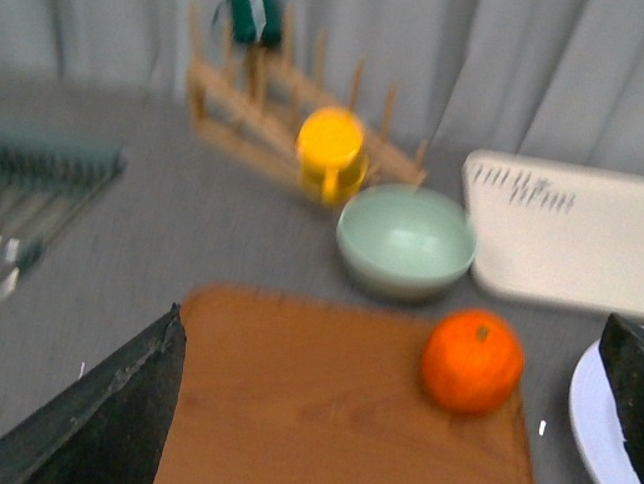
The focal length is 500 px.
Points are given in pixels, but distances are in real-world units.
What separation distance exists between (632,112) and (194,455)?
677 mm

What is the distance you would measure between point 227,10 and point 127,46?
18.5cm

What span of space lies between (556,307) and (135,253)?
44.1cm

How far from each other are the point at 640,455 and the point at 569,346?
1.408ft

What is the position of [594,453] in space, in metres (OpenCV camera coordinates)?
(0.199, 0.154, 0.353)

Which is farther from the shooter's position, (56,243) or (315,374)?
(56,243)

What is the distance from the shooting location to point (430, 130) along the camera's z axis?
73.9 centimetres

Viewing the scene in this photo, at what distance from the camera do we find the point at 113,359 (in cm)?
8.3

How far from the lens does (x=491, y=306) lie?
0.50 meters

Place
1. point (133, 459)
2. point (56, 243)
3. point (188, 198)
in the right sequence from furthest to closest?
point (188, 198) → point (56, 243) → point (133, 459)

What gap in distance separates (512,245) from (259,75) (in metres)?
0.40

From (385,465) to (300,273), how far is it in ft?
0.70

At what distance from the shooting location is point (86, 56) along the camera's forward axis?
0.78 meters

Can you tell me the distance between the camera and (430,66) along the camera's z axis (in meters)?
0.67

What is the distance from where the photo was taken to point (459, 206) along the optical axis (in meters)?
0.63

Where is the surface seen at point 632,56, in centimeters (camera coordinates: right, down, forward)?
(38.8, -23.1, 60.1)

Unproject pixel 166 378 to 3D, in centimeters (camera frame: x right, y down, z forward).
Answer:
(-2.8, 2.5, 9.1)

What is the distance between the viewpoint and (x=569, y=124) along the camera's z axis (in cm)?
67.2

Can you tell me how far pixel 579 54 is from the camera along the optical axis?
0.61 metres

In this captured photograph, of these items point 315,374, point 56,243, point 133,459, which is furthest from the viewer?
point 56,243

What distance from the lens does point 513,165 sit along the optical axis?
0.72m

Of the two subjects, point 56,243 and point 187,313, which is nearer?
point 187,313

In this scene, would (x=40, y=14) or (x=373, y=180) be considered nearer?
(x=373, y=180)
